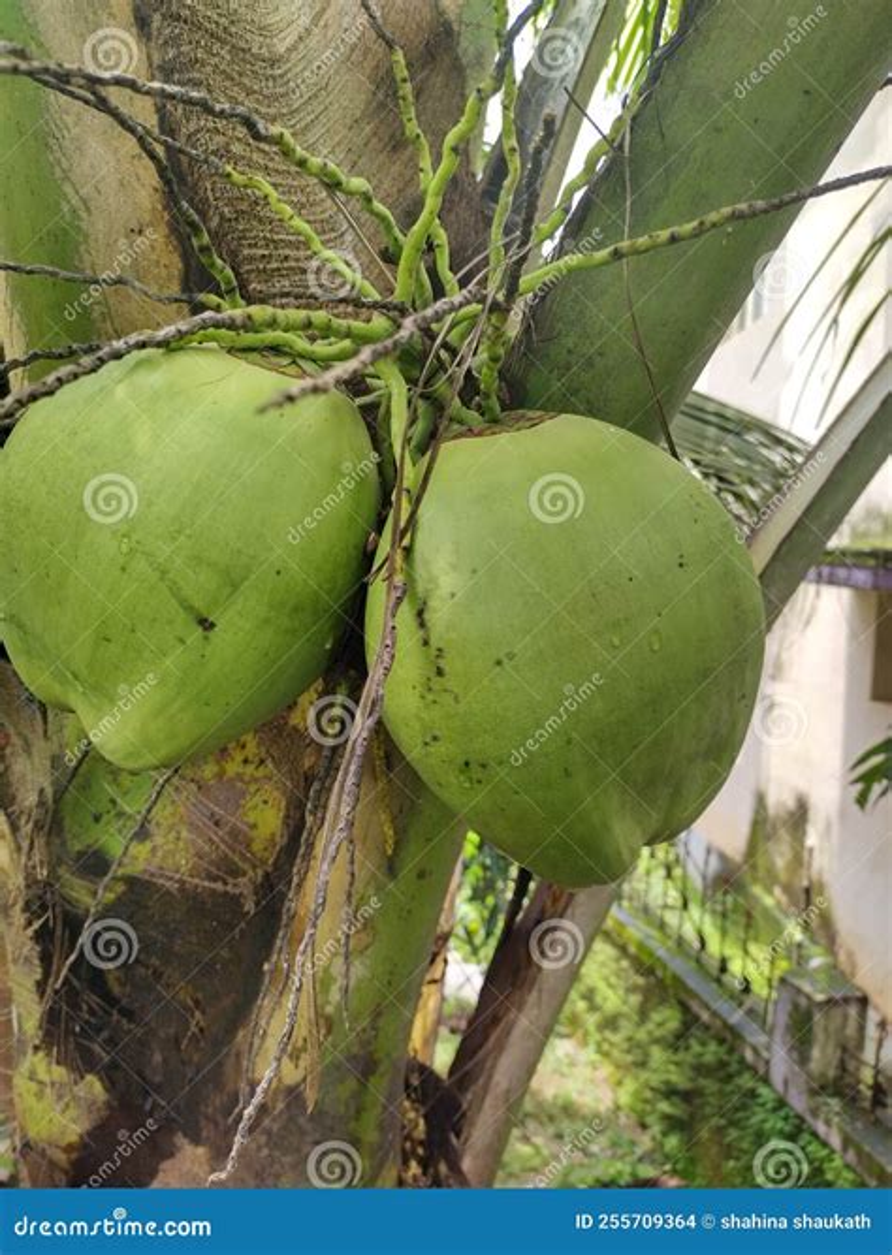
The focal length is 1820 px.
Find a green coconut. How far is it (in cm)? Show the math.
Pixel: (571, 644)
Endpoints: (556, 418), (589, 881)
Size in pixels = sqrt((589 - 556)^2 + (881 - 418)^2) = 464 px
Physical size ≈ 22.0 cm
Distance from the camera = focal length * physical size / size in pixels = 1820 * 22.0 / 464 = 86.3 cm
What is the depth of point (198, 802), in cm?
104.2
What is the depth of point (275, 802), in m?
1.046
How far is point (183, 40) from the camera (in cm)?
98.3
